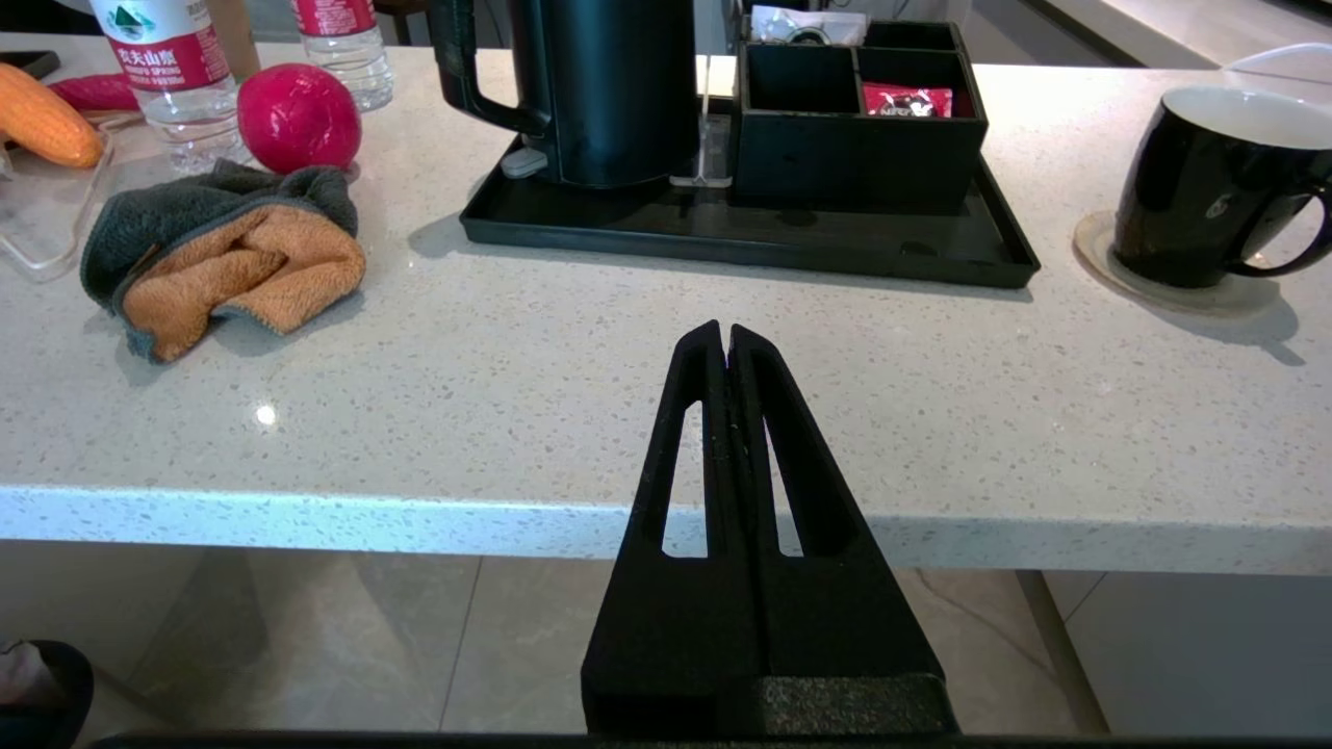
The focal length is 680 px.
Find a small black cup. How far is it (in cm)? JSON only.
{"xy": [1207, 192], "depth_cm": 37.0}
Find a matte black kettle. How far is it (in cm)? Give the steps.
Pixel: (614, 88)
Edge pixels: (443, 94), (696, 94)
Span in the image = 696 − 443 = 253 px
Physical span ≈ 16.8 cm
Distance = focal length × physical span ÷ span in the image = 680 × 16.8 ÷ 253 = 45.2 cm
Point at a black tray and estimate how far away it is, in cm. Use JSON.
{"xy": [750, 234], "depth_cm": 45.1}
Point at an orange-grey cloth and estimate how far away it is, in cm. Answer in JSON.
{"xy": [228, 255], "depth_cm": 37.5}
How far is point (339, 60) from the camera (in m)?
0.568
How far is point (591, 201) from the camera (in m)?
0.481
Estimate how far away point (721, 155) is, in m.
0.526
